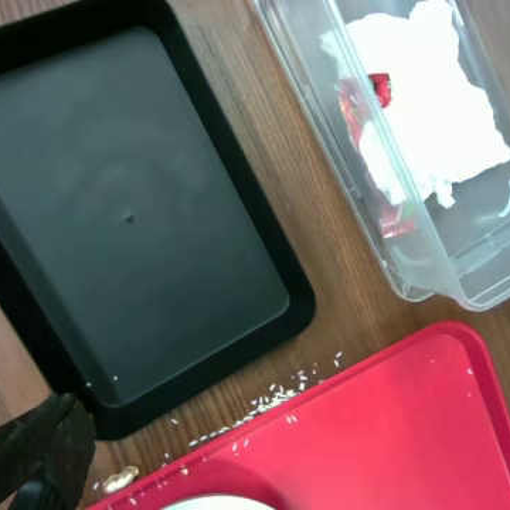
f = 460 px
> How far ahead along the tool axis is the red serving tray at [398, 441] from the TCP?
Roughly 23 cm.
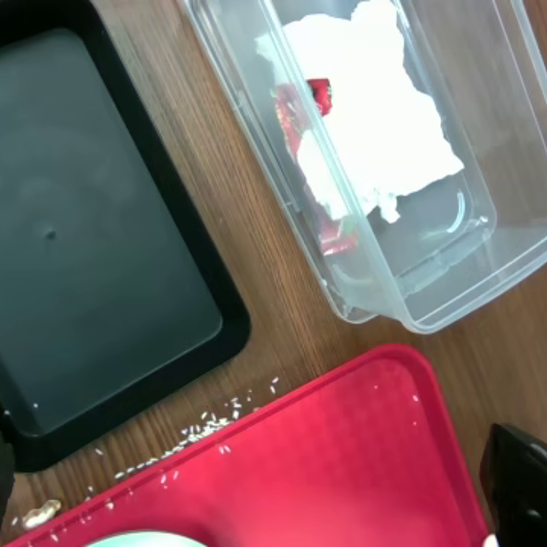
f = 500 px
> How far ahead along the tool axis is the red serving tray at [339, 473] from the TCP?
Roughly 23 cm.
